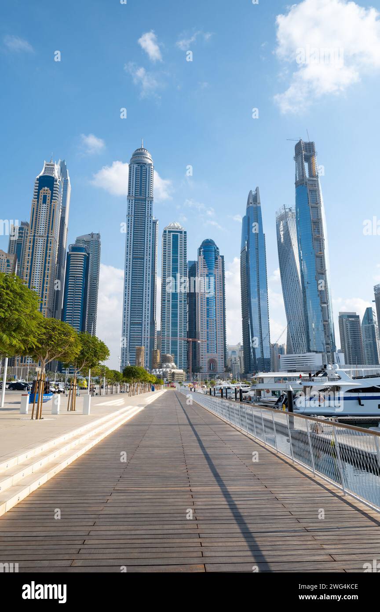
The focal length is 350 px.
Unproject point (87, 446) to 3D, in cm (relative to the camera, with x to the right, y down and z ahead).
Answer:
(-276, 377, 943)

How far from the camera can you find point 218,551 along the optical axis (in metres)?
3.55

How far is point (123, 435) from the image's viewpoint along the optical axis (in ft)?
40.3

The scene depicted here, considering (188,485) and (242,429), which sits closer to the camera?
(188,485)

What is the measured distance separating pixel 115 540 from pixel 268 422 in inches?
283

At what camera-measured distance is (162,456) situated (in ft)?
27.7

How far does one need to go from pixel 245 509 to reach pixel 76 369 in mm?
19023

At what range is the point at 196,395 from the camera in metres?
38.3

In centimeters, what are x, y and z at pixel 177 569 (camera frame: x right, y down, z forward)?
(-12, 240, 321)

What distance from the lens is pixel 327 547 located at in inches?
144

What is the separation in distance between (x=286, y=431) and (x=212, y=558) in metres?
5.79

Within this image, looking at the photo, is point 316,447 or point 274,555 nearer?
point 274,555

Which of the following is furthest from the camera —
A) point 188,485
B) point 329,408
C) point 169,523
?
point 329,408

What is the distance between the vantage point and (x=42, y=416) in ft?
50.2

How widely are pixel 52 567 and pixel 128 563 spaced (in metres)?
0.68

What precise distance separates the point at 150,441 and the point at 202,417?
8900 millimetres

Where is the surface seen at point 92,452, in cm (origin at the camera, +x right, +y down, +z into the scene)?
(-255, 381, 916)

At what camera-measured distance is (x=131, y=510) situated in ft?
15.7

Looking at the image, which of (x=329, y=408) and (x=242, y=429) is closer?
(x=242, y=429)

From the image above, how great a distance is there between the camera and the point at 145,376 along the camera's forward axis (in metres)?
57.9

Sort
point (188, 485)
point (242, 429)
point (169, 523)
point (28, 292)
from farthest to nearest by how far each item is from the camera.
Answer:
point (242, 429) → point (28, 292) → point (188, 485) → point (169, 523)

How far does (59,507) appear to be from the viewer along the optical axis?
192 inches
